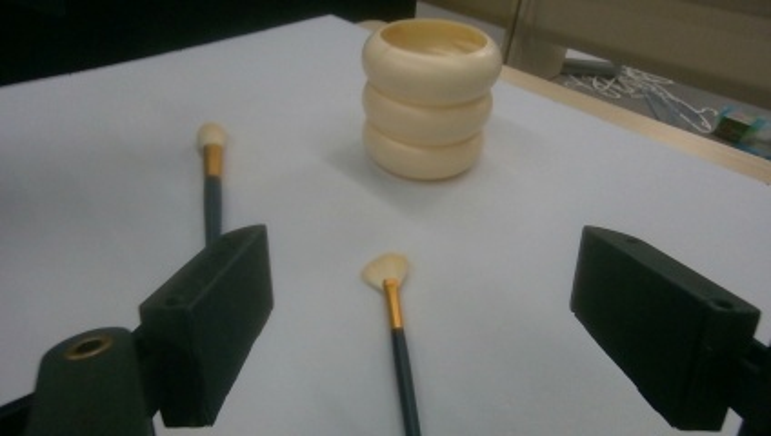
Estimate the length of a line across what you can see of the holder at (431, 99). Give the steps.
Real size ≈ 9.5 cm
Opposite edges: (364, 99), (491, 99)
Size in pixels = 491 - 364 = 127 px
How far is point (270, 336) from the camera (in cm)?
21.2
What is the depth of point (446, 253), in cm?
26.2
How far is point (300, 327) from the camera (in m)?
0.217
